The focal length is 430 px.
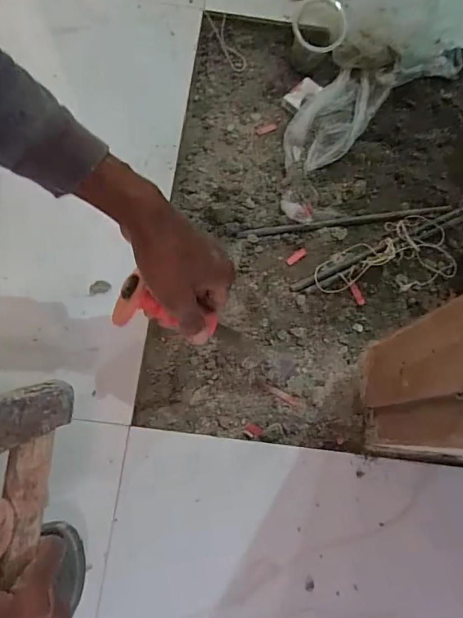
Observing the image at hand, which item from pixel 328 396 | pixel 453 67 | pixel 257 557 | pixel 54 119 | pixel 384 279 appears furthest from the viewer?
pixel 453 67

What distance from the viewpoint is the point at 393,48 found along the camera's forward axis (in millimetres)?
605

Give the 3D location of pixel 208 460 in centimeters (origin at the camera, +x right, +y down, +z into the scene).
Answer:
(-2.5, 16.7, 47.3)

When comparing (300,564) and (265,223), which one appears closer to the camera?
(300,564)

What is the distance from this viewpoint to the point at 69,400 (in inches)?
12.87

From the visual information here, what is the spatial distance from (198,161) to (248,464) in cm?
40.1

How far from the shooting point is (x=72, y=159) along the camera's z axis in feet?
0.99

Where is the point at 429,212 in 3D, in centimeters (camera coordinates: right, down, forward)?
(27.0, -13.2, 59.4)

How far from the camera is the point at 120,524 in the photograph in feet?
1.49

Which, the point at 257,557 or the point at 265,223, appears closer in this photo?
the point at 257,557

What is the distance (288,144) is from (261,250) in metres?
0.16

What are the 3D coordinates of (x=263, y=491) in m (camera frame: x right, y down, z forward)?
(0.035, 0.197, 0.466)

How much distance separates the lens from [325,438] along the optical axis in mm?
506

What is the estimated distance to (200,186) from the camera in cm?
58.7

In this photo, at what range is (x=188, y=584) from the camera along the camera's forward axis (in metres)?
0.44

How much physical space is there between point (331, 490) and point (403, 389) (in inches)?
6.96

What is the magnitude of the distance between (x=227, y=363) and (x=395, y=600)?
0.989 ft

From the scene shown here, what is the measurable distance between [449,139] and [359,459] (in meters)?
0.47

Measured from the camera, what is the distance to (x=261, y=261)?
1.860 feet

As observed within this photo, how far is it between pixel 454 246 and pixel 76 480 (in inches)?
21.45

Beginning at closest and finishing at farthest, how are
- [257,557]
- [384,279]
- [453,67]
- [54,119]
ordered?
1. [54,119]
2. [257,557]
3. [384,279]
4. [453,67]

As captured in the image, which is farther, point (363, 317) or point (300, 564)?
point (363, 317)

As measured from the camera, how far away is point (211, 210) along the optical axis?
565mm
